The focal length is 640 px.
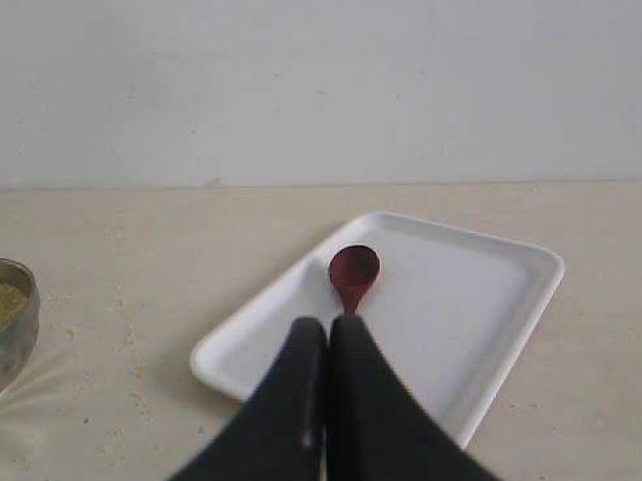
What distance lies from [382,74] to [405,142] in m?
0.077

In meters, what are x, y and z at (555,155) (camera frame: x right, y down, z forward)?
(0.242, -0.088, 0.658)

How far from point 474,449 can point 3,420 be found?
0.296 meters

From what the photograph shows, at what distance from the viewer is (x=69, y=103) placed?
0.704 meters

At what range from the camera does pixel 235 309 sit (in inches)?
20.43

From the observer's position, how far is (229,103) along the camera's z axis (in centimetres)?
67.9

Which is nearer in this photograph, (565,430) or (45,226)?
(565,430)

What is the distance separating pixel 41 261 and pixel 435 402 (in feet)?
1.306

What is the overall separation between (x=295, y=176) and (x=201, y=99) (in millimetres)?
131

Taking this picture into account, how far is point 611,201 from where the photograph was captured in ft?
2.072

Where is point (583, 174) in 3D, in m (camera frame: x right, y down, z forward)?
(0.273, -0.069, 0.664)

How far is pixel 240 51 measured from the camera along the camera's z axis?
25.51 inches

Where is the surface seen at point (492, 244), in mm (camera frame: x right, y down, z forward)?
(150, 3, 563)

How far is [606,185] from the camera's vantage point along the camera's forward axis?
2.169 feet

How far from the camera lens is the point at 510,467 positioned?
36.7 centimetres

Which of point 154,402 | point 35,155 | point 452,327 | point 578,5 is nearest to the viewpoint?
point 154,402

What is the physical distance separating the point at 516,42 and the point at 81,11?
17.18 inches

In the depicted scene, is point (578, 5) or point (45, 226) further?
point (45, 226)

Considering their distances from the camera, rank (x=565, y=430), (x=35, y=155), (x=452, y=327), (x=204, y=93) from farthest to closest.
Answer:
(x=35, y=155) → (x=204, y=93) → (x=452, y=327) → (x=565, y=430)

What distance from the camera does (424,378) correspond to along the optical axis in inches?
17.02

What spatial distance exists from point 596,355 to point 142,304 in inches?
13.59

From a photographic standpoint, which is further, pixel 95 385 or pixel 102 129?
pixel 102 129

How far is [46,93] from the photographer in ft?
2.302
